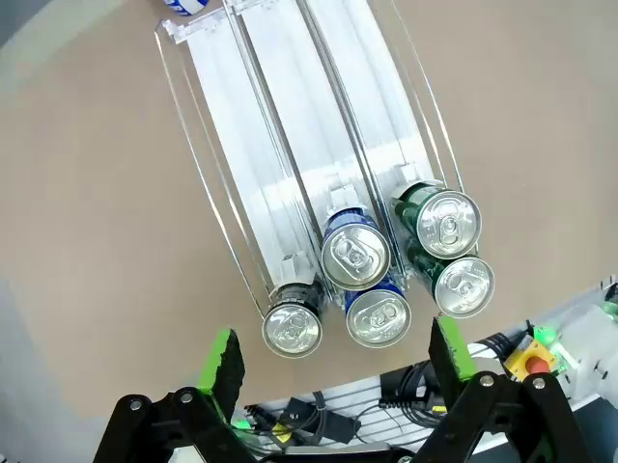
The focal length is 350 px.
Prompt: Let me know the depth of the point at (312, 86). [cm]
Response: 35.9cm

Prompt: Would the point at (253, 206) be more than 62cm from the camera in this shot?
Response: no

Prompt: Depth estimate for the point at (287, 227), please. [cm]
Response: 39.4cm

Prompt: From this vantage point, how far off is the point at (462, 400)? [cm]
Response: 8.6cm

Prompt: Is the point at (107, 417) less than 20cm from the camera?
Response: no

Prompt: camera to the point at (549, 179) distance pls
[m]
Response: 0.363m

